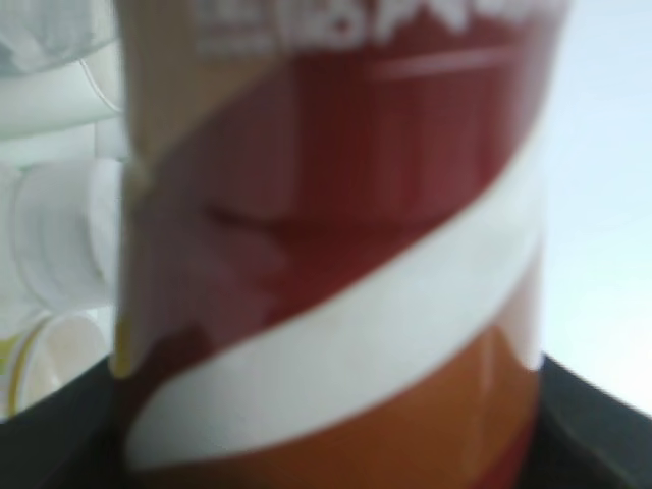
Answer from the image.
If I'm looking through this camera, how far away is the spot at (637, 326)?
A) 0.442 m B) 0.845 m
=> A
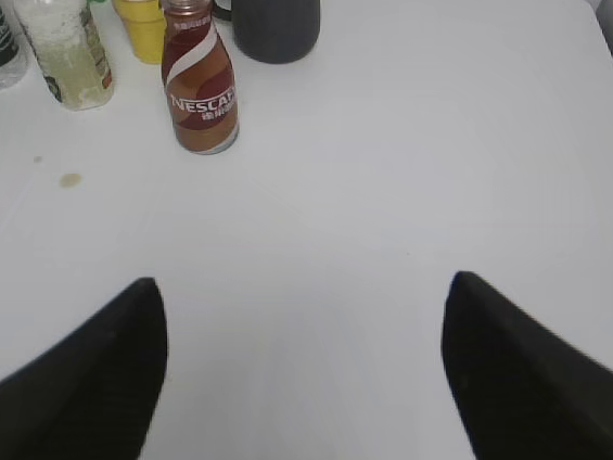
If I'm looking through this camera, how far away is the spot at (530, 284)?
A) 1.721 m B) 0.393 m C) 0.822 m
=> B
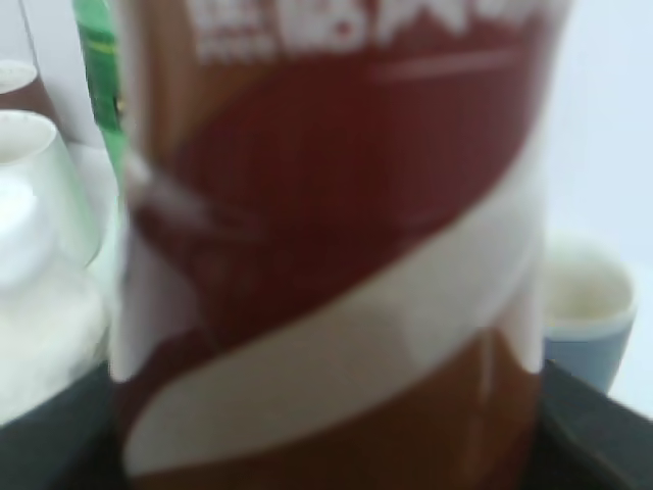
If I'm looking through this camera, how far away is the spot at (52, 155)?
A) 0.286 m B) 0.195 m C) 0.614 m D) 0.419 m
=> A
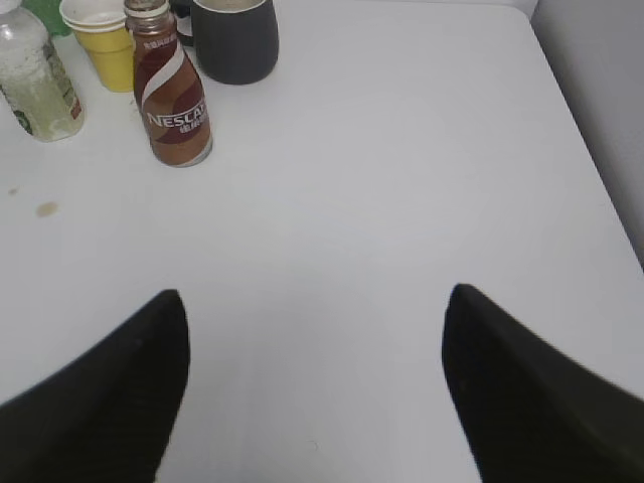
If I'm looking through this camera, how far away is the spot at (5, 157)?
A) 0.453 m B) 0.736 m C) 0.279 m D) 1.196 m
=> A
